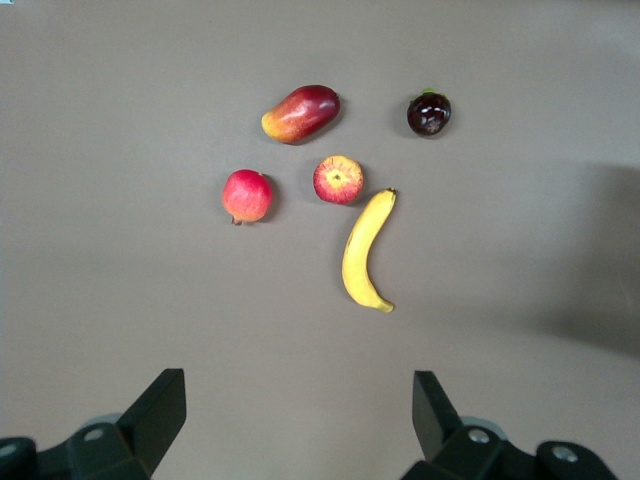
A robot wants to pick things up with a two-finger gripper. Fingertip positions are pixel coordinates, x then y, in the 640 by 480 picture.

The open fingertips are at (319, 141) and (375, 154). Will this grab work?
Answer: No

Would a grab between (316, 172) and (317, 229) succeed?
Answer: No

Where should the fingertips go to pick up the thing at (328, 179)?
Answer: [[326, 207], [352, 153]]

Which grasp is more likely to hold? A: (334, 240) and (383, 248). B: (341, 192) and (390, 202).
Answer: A

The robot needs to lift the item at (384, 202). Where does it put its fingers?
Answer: [[339, 250], [377, 251]]

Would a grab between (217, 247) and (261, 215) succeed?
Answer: No

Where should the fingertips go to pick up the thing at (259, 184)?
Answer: [[248, 224], [250, 166]]

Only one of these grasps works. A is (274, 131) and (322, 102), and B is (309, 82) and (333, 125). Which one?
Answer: B

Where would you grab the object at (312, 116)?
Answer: [[288, 91], [316, 139]]

